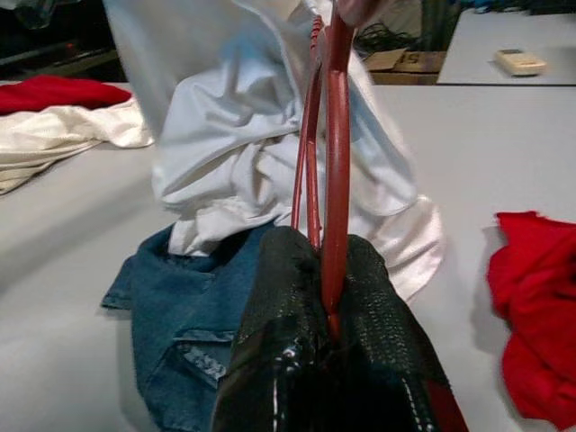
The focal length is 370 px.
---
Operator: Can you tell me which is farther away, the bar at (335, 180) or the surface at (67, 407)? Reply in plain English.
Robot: Comparing the bar at (335, 180) with the surface at (67, 407), the object at greater depth is the surface at (67, 407).
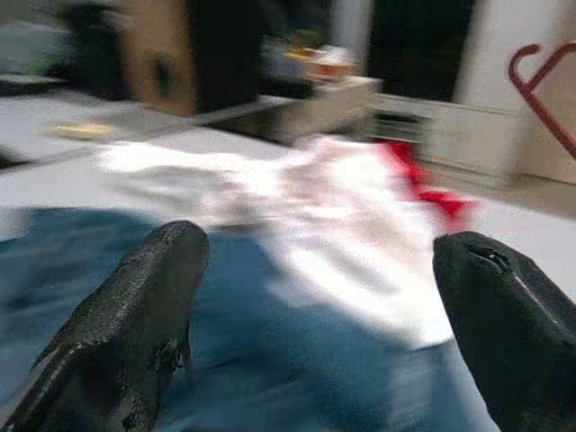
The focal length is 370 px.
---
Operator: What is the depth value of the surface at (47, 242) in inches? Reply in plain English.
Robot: In this image, the depth of the surface at (47, 242) is roughly 9.5 in.
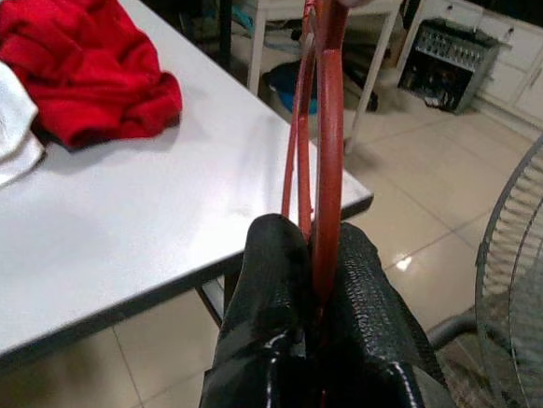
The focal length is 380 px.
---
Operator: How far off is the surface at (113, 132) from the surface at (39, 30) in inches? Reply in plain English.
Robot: The distance of the surface at (39, 30) from the surface at (113, 132) is about 3.0 in.
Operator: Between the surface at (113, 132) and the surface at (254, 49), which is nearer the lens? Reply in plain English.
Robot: Of the surface at (113, 132) and the surface at (254, 49), the one nearer the lens is the surface at (113, 132).
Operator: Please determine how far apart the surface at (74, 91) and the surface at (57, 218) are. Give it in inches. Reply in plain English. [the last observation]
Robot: The actual distance between the surface at (74, 91) and the surface at (57, 218) is close to 3.6 in.
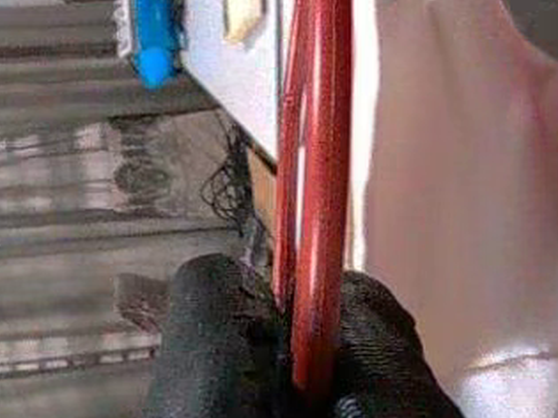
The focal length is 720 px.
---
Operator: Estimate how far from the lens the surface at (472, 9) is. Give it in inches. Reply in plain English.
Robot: From the viewpoint of this photo, the surface at (472, 9) is 8.0 in away.
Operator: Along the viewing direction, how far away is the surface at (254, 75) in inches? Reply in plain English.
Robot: Looking through the camera, the surface at (254, 75) is about 27.8 in away.
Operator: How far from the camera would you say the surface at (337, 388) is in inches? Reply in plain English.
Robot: As far as I can tell, the surface at (337, 388) is 2.7 in from the camera.
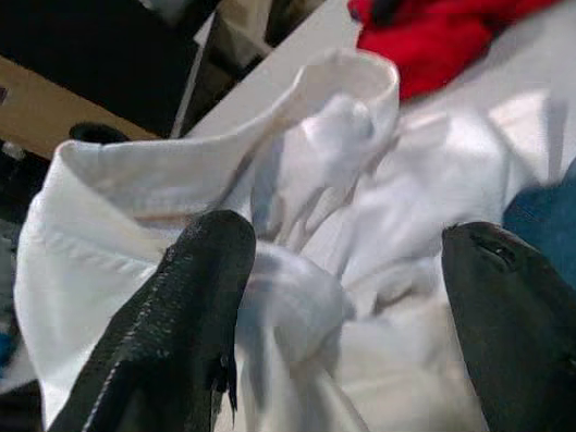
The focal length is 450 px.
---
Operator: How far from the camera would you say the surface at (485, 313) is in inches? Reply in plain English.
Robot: Looking through the camera, the surface at (485, 313) is about 3.1 in away.
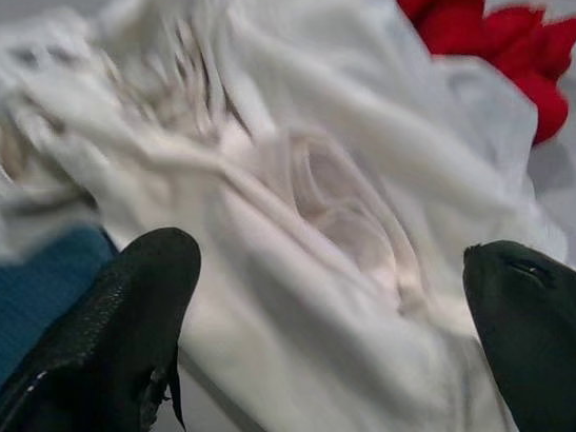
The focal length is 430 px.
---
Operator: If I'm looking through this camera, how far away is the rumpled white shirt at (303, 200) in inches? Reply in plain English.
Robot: Relative to the camera, the rumpled white shirt at (303, 200) sits at a depth of 5.6 in.
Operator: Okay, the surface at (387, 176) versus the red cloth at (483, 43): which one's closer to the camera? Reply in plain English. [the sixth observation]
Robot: Of the surface at (387, 176) and the red cloth at (483, 43), nearest the camera position is the surface at (387, 176).
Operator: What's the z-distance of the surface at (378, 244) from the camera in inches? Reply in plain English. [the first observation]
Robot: From where the picture was taken, the surface at (378, 244) is about 10.8 in away.
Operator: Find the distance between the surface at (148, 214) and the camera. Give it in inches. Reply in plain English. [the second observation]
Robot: The distance between the camera and the surface at (148, 214) comes out to 16.0 in.
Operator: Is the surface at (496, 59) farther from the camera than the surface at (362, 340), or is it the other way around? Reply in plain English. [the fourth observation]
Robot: Between the surface at (496, 59) and the surface at (362, 340), the one lying at greater depth is the surface at (496, 59).
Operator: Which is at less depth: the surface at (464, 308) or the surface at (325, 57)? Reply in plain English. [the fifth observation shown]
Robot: Between the surface at (464, 308) and the surface at (325, 57), the one closer to the camera is the surface at (464, 308).
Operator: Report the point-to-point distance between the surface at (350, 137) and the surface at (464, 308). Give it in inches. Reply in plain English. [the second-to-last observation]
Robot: The Euclidean distance from the surface at (350, 137) to the surface at (464, 308) measures 4.5 in.
